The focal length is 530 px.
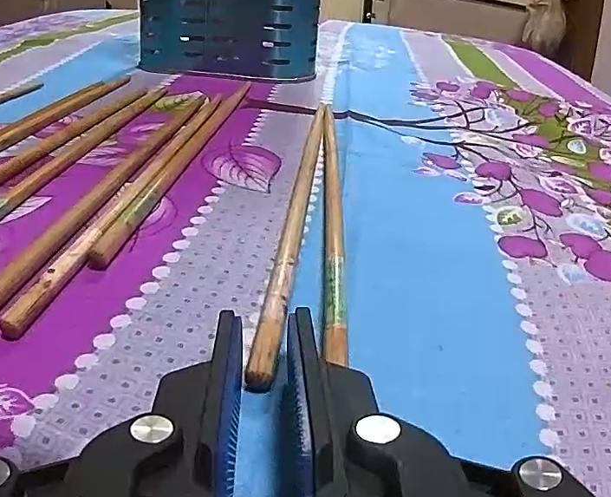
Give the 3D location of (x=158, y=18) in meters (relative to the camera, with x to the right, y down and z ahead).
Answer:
(-0.114, -0.178, 0.377)

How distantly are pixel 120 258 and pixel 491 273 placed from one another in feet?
0.41

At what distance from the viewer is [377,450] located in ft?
0.26

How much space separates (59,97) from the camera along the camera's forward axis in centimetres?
32.4

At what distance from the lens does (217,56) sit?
0.38 meters

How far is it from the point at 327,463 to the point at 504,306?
104mm

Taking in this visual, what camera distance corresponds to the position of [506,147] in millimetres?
295

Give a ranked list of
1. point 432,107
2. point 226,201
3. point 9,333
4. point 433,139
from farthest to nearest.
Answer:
point 432,107 > point 433,139 > point 226,201 > point 9,333

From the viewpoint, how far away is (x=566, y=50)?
1311mm

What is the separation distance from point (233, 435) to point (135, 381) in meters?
0.04

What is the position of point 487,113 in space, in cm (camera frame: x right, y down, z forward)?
(12.7, -9.0, 34.7)

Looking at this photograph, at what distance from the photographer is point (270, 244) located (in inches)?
7.32

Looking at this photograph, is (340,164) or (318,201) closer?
(318,201)

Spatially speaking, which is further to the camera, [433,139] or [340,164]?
[433,139]

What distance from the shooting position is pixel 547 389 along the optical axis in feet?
0.43

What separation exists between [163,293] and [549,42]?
1474 millimetres

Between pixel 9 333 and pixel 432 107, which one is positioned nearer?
pixel 9 333

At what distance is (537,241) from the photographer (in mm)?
200

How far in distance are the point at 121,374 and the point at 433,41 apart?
645 millimetres

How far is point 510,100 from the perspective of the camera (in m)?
0.38

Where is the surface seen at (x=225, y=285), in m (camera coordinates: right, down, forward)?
(-0.024, 0.012, 0.162)

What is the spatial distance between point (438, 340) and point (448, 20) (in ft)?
5.20

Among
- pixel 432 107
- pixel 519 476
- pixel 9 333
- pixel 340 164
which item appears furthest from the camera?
pixel 432 107
